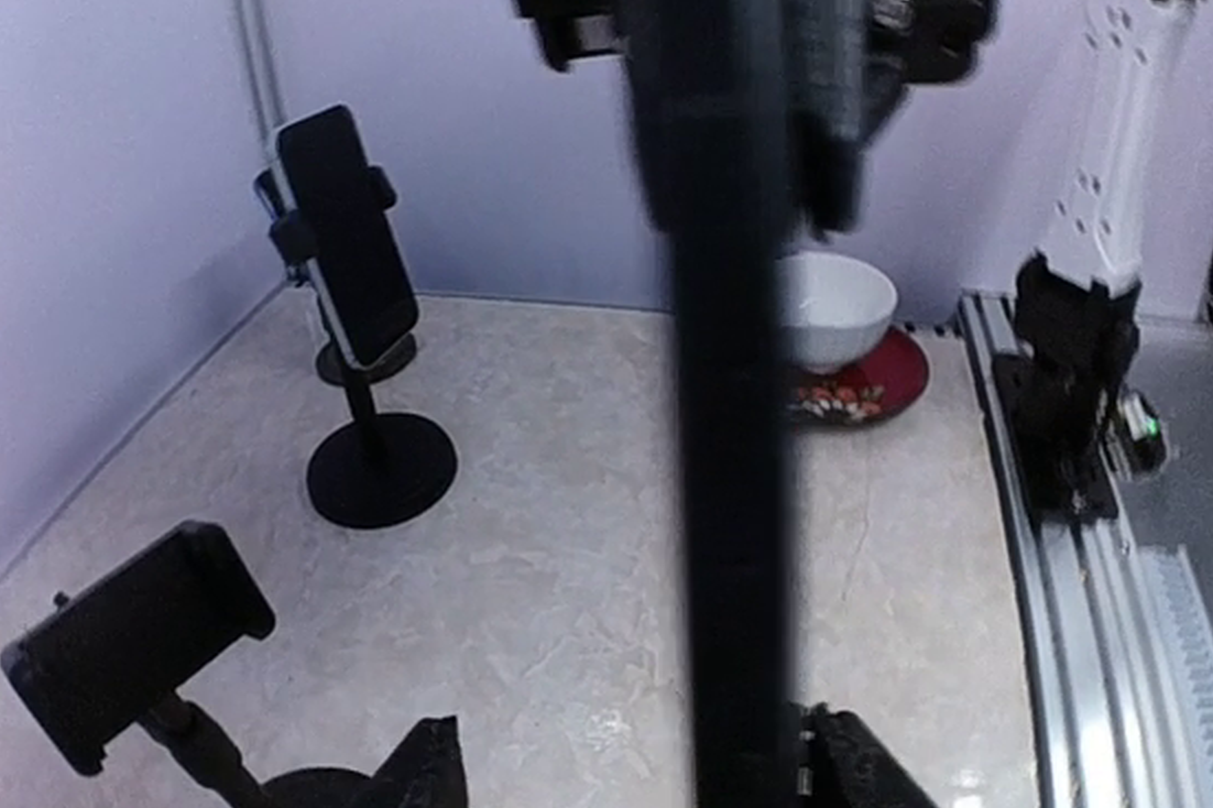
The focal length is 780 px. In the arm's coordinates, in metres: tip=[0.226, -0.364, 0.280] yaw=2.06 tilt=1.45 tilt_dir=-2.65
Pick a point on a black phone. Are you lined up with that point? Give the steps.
Black phone: pixel (326, 179)
Going straight down, the gripper lands: below the image
Gap right in the image ≈ -0.166 m
Gap up in the image ≈ 0.342 m
Image right, in the arm's axes = (cos(yaw), sin(yaw)) = (cos(2.06), sin(2.06)) = (-0.470, 0.883)
Image up, in the arm's axes = (-sin(yaw), cos(yaw)) = (-0.883, -0.470)
Move = gap right · image right + gap up · image up = -0.166 · (-0.470, 0.883) + 0.342 · (-0.883, -0.470) = (-0.224, -0.307) m
Target = tip + move = (0.226, -0.364) + (-0.224, -0.307) = (0.002, -0.671) m
Distance to move = √((-0.224)² + (-0.307)²) = 0.380 m
Lined up (within 0.02 m)? 0.380 ≥ 0.02, so no
